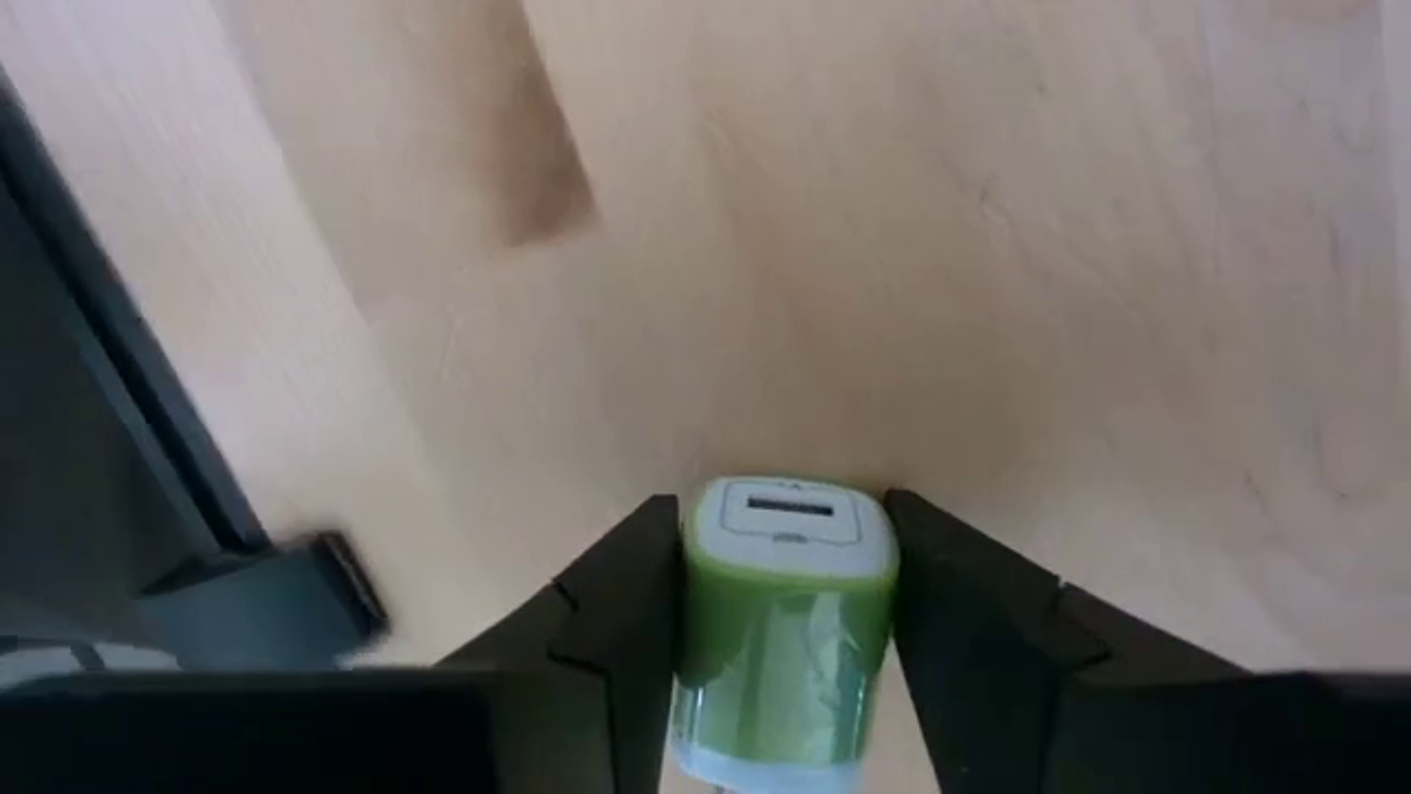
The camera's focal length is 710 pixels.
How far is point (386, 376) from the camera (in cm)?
11.4
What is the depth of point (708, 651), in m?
0.086
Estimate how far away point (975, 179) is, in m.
0.087
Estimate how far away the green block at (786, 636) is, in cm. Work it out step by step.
Actual size ≈ 2.5 cm
Endpoints: (685, 629), (887, 644)
Size in pixels = √((887 - 685)² + (644 - 629)²) = 203 px
Distance = focal length · actual size / size in pixels = 710 · 2.5 / 203 = 8.7 cm
